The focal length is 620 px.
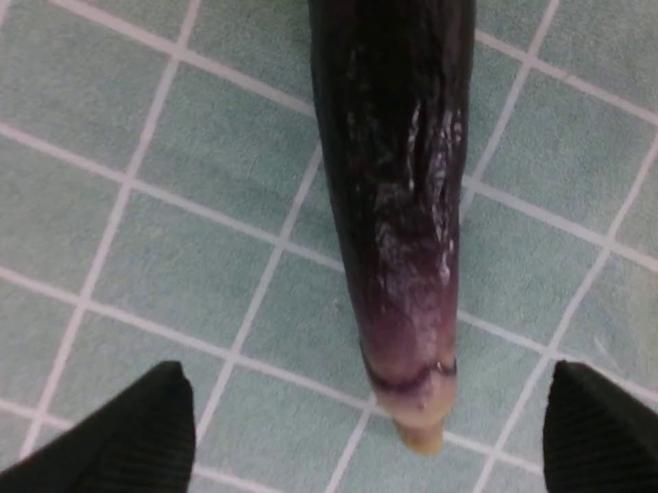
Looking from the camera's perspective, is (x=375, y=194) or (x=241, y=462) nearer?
(x=375, y=194)

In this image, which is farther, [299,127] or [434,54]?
[299,127]

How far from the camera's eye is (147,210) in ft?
0.620

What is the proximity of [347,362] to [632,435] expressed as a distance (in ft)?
0.398

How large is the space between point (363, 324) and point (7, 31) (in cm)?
12.9

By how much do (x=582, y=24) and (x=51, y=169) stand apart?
164 millimetres

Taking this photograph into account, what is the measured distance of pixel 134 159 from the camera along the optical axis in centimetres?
18.6

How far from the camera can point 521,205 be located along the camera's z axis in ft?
0.634

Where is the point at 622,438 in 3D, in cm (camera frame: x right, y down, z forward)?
(4.2, 2.7, 8.7)

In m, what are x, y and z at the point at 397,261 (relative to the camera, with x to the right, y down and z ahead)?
(0.018, 0.004, 0.160)

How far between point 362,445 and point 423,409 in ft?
0.126

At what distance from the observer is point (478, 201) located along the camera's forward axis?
19.3cm

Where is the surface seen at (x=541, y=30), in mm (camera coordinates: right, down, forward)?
(64, -65, 185)

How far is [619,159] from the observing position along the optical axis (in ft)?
0.631

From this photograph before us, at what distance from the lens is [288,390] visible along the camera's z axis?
201 millimetres

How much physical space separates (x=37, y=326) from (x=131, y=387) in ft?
0.346

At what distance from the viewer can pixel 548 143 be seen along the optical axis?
0.191 meters

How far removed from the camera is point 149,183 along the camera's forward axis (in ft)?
0.616

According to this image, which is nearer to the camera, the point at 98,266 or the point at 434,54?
the point at 434,54

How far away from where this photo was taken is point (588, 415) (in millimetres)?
97
